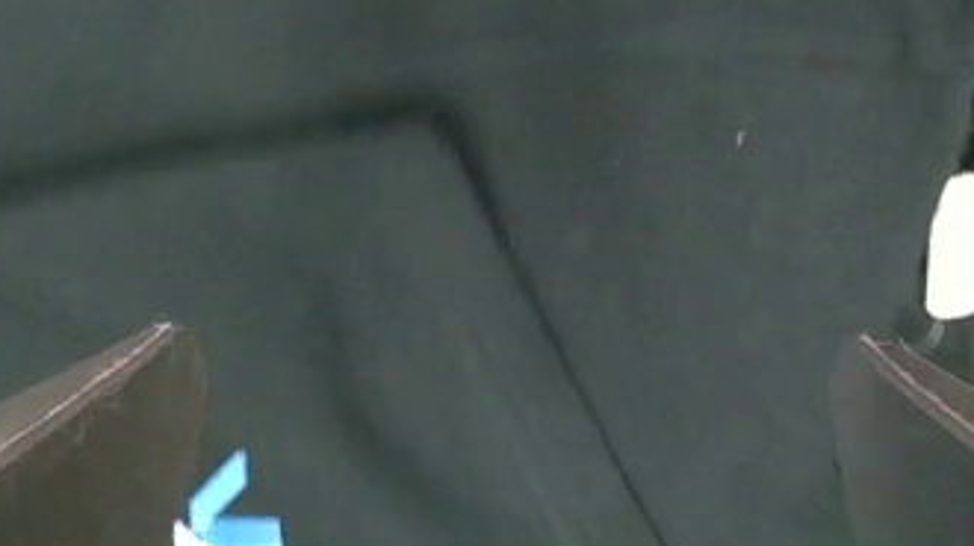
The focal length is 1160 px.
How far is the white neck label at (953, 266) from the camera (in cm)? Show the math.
Real size ≈ 3.2 cm
Edges: (953, 178), (953, 317)
Size in pixels = 317 - 178 = 139 px
Depth = focal length × real size / size in pixels = 1160 × 3.2 / 139 = 26.7 cm
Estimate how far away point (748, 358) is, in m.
0.274
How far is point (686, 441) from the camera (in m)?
0.280
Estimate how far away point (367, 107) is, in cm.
27.0
